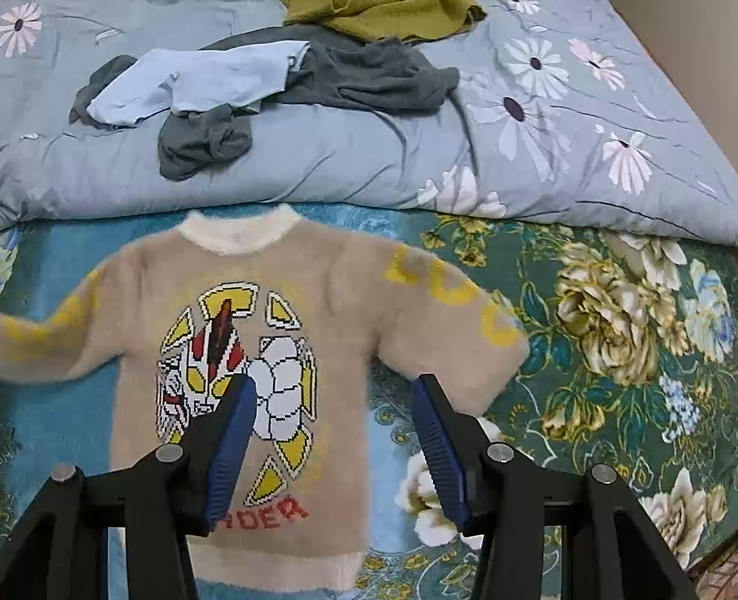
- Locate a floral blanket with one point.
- 634,356
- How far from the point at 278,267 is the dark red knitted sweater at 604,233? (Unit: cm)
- Dark red knitted sweater not found.
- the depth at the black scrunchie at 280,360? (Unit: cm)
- Not in the image.
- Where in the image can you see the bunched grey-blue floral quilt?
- 513,127
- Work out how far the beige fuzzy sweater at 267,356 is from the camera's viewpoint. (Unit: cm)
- About 38.8 centimetres.
